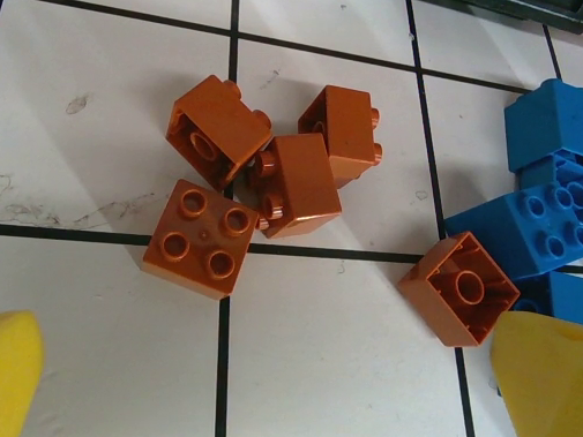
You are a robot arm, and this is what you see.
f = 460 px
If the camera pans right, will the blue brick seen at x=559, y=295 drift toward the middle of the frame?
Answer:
yes
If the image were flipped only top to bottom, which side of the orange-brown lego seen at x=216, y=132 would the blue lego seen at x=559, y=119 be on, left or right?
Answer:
right
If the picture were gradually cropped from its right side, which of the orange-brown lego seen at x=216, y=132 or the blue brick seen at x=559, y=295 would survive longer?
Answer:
the orange-brown lego
